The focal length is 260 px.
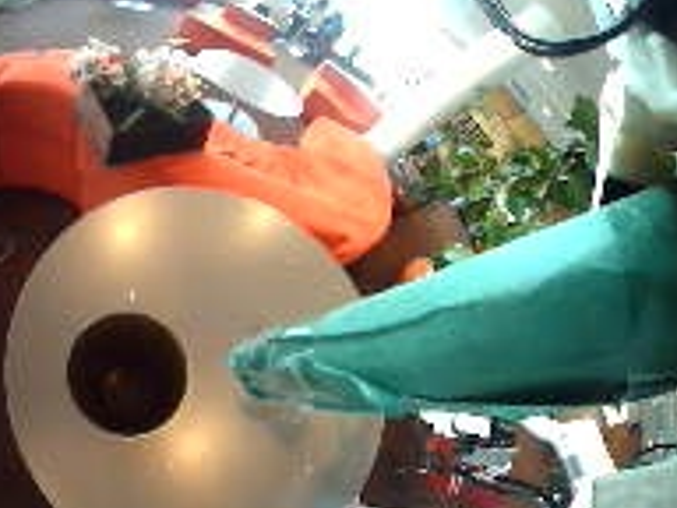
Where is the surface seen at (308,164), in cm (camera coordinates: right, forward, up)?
(-20.1, 181.5, 63.1)

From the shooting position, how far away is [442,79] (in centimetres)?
283.1

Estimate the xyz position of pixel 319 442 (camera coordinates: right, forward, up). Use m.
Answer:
(-0.039, 0.498, -0.423)

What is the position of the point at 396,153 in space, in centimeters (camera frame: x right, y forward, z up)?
(74.3, 332.2, 130.0)

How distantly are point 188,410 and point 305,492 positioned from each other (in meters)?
0.305

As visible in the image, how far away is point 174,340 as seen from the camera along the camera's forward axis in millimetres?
194

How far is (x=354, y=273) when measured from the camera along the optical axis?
2.163 metres

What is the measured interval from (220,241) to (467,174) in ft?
7.391

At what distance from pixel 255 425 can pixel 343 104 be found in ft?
12.232

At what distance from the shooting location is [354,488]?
48.4 cm

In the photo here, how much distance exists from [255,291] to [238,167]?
58.9cm

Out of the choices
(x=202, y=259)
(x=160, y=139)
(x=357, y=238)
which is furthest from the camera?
(x=357, y=238)

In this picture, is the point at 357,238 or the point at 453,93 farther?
the point at 453,93

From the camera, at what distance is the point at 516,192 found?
1.894m

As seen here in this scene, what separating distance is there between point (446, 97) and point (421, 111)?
0.347m

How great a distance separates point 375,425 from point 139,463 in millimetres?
584

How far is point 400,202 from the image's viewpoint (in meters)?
3.360

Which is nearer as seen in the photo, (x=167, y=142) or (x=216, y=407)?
(x=216, y=407)

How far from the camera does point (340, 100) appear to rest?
10.934 ft

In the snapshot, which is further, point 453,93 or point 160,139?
point 453,93

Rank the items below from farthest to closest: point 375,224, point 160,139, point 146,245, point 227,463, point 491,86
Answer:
1. point 491,86
2. point 375,224
3. point 160,139
4. point 146,245
5. point 227,463

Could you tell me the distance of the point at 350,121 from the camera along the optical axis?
322.9cm

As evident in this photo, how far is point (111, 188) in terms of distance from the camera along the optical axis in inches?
24.90
